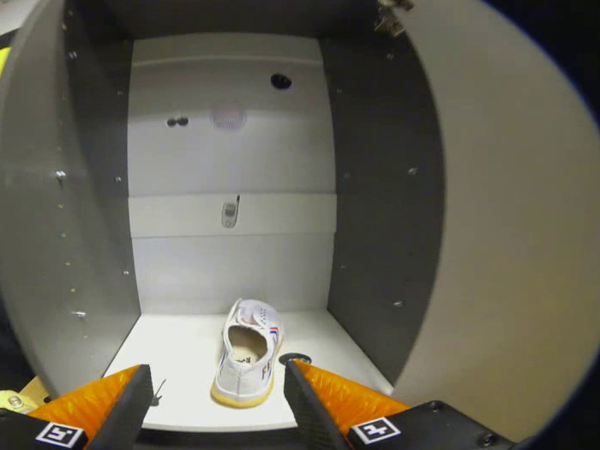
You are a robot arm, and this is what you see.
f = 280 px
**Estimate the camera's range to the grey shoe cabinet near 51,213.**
Roughly 18 cm from the viewpoint.

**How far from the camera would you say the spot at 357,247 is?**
The camera is 43 cm from the spot at 357,247.

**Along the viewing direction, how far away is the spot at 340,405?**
9 cm or so.

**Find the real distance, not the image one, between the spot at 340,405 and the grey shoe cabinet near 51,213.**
Just about 27 cm.

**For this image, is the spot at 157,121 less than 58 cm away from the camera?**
Yep

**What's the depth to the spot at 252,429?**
Its depth is about 21 cm.

